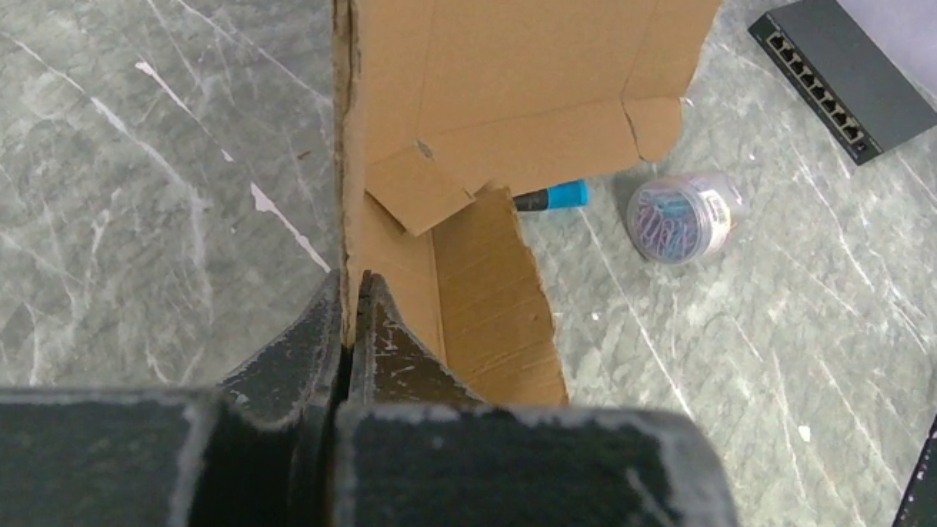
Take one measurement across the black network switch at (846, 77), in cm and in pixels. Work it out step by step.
Real size ≈ 15.6 cm
Opposite edges: (788, 5), (899, 143)
Size in pixels = sqrt((899 - 788)^2 + (143 - 5)^2) = 177 px
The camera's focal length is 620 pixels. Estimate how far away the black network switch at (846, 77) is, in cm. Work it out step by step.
Distance = focal length * real size / size in pixels = 620 * 15.6 / 177 = 54.6 cm
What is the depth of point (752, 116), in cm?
52.8
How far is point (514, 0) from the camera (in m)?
0.349
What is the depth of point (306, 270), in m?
0.368
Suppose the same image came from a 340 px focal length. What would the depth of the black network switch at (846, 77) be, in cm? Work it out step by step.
Distance = focal length * real size / size in pixels = 340 * 15.6 / 177 = 30.0 cm
